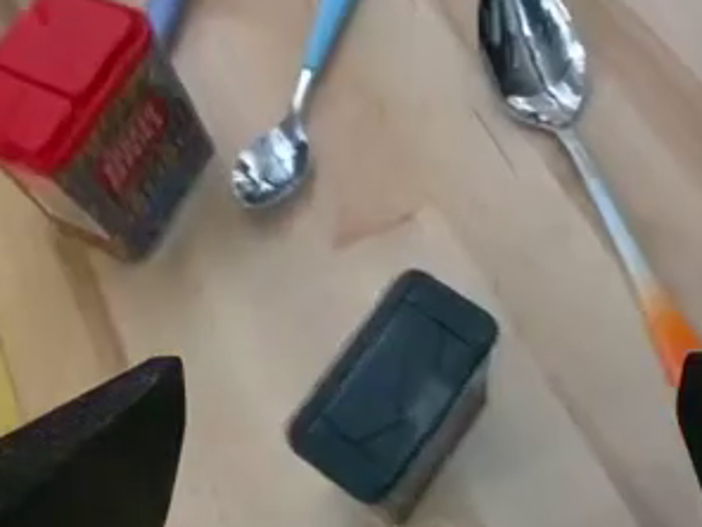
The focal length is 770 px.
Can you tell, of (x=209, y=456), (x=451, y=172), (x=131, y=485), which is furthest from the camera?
(x=451, y=172)

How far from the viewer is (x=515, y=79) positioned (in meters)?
0.301

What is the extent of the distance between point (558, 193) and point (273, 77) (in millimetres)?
132

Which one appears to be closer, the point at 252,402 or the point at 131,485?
the point at 131,485

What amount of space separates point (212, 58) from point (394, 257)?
128 mm

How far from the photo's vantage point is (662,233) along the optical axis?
28.8cm

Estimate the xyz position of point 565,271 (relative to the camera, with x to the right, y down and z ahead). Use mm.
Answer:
(81, 3, 287)

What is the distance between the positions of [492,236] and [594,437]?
0.271 ft

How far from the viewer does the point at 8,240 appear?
1.043ft

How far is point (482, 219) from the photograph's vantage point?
29.8 centimetres

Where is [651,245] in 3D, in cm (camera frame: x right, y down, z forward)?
(11.3, -0.7, 28.7)

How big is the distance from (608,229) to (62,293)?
213mm

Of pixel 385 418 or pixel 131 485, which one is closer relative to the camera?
pixel 131 485

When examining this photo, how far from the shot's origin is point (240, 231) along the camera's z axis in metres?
0.309

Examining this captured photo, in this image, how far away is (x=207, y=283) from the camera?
0.990 feet

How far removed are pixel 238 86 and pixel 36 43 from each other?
0.101 metres

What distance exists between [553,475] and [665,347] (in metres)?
0.061

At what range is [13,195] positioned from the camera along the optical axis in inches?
12.85

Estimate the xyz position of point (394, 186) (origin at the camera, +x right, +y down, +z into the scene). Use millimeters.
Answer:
(18, -31, 307)

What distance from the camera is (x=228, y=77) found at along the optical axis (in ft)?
1.109

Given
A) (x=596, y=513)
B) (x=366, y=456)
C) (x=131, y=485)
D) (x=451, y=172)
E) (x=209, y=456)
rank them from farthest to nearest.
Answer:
1. (x=451, y=172)
2. (x=209, y=456)
3. (x=596, y=513)
4. (x=366, y=456)
5. (x=131, y=485)

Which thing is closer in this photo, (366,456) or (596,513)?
(366,456)

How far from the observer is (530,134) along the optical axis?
31.0cm
